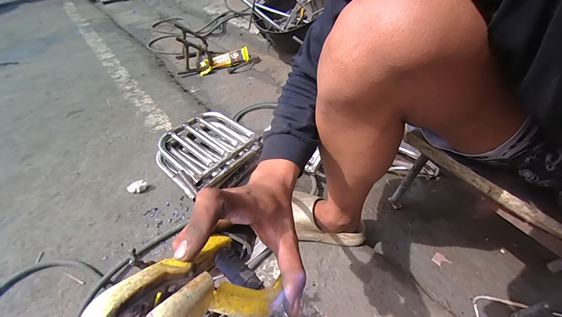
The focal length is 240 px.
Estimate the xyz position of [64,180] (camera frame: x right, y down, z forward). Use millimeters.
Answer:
(-710, 72, 798)

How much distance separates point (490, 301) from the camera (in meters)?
0.550

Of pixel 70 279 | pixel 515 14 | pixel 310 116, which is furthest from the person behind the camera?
pixel 70 279

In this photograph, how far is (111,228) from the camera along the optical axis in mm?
671

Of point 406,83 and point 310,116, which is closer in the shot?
point 406,83

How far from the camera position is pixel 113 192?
76.4cm

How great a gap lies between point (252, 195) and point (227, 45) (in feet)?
5.182

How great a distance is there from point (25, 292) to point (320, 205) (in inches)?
28.34

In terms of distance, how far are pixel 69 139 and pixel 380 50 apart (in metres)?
1.173

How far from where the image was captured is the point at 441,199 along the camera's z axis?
2.438ft

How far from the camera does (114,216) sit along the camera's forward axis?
0.699 meters

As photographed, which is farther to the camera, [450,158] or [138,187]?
[138,187]

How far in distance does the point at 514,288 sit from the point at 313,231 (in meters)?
0.482

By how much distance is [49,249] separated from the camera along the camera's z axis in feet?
2.086

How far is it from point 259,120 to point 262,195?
86.4cm

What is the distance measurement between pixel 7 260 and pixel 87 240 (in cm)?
19.0

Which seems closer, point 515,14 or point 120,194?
point 515,14

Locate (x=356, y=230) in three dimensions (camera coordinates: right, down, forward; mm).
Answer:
(191, 181, 615)

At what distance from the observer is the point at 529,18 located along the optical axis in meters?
0.182

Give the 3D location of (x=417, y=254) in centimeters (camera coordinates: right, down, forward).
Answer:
(35.6, 25.1, 63.6)

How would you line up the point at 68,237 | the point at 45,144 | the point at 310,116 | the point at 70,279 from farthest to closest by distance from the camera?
the point at 45,144, the point at 68,237, the point at 70,279, the point at 310,116

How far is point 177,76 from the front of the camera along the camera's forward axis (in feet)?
4.518

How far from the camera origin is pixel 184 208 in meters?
0.699
